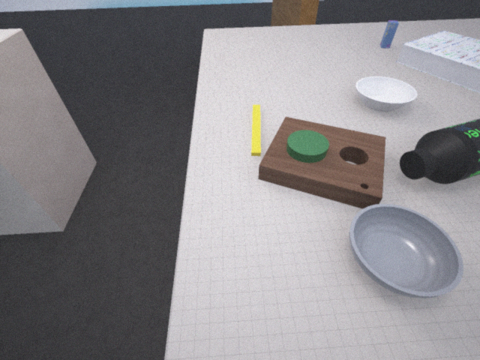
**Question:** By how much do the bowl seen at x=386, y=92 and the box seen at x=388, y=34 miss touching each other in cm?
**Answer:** 21.3

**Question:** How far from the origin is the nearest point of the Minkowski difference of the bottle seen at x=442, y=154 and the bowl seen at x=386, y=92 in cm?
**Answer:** 7.9

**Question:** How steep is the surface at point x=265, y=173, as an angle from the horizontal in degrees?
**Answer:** 90

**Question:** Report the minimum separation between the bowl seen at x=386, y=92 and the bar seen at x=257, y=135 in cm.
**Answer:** 14.8

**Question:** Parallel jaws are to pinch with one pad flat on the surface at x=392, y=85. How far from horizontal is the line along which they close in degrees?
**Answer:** 34

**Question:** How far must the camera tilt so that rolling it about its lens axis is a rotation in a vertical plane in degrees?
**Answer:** 46

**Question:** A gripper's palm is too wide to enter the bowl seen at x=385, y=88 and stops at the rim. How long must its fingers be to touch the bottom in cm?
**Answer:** 2.3

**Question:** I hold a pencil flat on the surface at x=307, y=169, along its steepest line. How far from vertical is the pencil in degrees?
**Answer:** 90

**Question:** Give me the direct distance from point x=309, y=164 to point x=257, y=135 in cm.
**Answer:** 9.5

